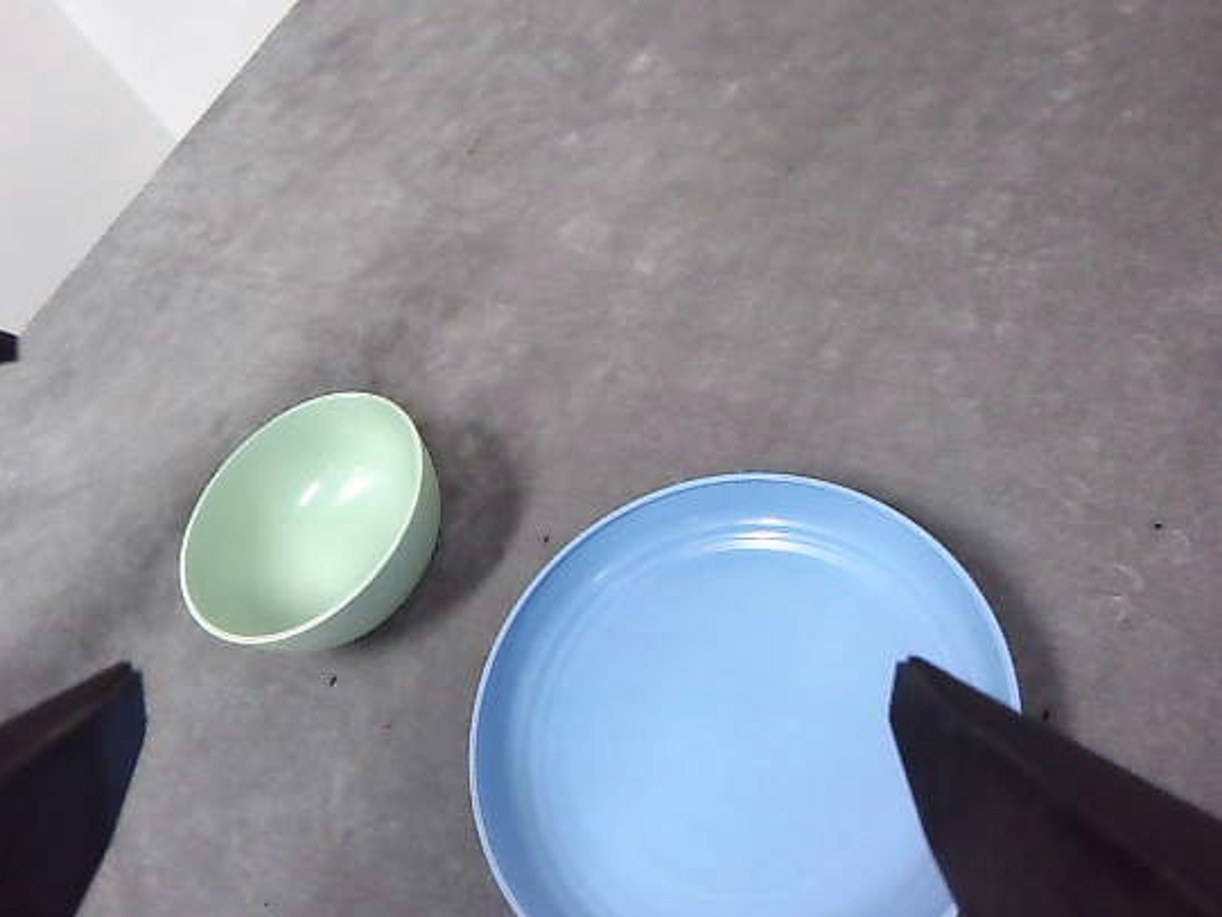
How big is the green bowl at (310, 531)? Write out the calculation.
Real size ≈ 13.5 cm
Edges: (213, 631), (414, 430)
Apparent size = √((414 − 213)² + (631 − 430)²) = 284 px
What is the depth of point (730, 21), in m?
0.644
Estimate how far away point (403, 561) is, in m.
0.459
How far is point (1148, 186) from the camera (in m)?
0.444
